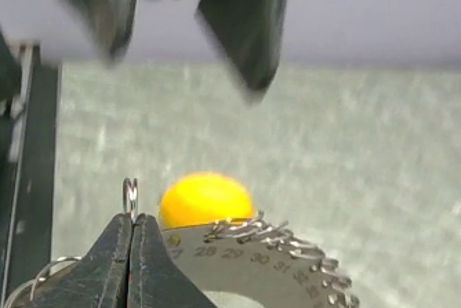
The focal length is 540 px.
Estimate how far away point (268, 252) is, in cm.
17.3
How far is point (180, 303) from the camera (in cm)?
8.5
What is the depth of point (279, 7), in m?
0.18
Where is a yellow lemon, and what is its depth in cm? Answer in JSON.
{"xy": [199, 199], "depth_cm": 47.8}
